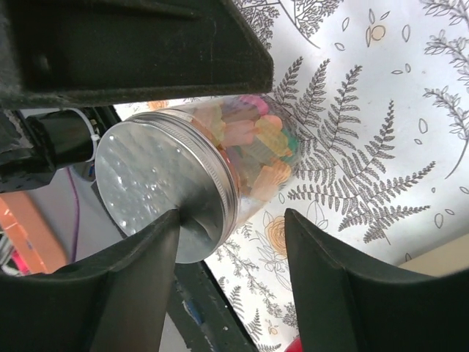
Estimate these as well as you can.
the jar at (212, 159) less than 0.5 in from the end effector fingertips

No.

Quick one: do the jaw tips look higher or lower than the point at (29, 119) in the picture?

Lower.

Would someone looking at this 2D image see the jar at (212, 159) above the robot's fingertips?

Yes.

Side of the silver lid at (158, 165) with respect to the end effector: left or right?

left

